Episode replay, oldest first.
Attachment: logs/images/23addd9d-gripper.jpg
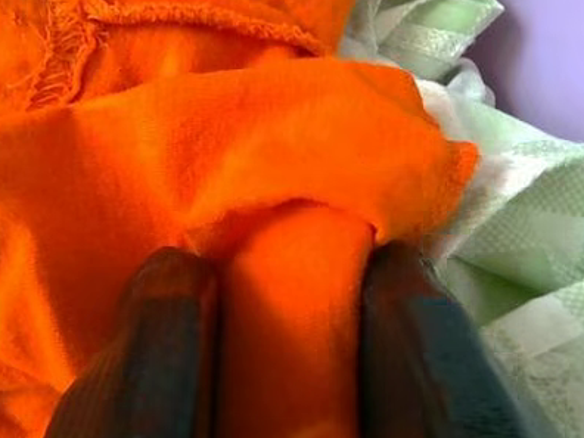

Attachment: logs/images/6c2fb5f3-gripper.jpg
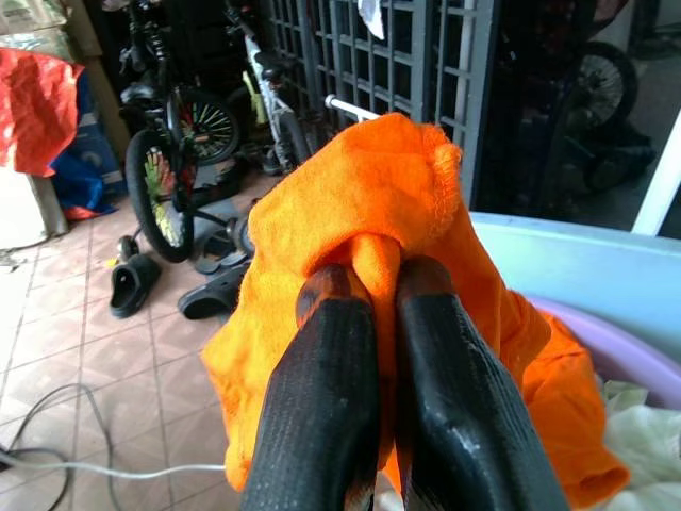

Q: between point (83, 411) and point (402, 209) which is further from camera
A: Point (83, 411).
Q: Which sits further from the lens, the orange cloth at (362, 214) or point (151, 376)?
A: Point (151, 376).
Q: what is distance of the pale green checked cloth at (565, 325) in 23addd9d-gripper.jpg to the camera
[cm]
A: 9.6cm.
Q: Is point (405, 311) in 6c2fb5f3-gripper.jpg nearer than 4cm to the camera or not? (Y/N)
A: N.
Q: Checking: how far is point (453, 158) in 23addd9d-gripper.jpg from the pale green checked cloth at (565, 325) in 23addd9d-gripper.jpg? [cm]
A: 3.2cm.
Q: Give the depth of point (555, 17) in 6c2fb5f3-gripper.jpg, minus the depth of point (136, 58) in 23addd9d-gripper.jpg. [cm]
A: 89.8cm.
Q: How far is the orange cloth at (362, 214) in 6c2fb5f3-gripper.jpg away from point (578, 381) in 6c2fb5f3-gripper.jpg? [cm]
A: 31.7cm.
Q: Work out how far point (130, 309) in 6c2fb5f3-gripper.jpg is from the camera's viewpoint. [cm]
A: 128.1cm.
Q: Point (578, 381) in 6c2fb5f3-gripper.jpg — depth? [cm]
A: 32.8cm.
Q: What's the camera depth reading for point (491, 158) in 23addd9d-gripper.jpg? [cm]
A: 10.4cm.
